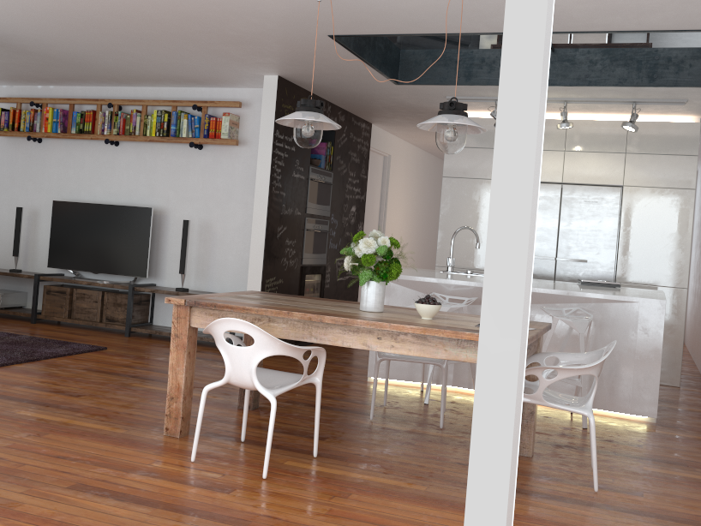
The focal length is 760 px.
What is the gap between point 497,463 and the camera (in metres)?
1.56

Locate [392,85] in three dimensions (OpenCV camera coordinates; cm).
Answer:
(38, -158, 668)

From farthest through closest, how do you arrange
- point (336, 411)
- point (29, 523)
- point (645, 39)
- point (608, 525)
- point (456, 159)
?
point (456, 159) → point (645, 39) → point (336, 411) → point (608, 525) → point (29, 523)

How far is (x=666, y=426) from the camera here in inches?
205

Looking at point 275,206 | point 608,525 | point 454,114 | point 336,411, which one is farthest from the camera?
point 275,206

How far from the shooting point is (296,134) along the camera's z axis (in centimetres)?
423

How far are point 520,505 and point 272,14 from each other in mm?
3280

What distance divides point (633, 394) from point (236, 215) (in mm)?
4031

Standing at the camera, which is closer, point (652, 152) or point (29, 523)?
point (29, 523)

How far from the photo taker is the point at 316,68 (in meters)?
6.29

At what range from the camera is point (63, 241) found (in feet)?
26.1

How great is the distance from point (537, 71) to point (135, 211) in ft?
21.7

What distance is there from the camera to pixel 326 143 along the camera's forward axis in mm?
7860

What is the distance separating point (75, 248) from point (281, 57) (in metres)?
3.31

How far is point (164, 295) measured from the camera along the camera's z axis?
7.75m

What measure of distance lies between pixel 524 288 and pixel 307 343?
6.33 meters

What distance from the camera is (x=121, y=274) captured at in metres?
7.71

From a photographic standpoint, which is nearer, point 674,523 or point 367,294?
point 674,523

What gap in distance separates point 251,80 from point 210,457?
4.22 m

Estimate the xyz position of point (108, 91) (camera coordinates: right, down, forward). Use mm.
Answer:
(-2534, -1802, 8012)

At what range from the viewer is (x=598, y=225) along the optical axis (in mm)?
7161

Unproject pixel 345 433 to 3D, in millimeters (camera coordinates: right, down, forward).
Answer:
(-26, 980, 4396)

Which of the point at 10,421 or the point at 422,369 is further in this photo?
the point at 422,369
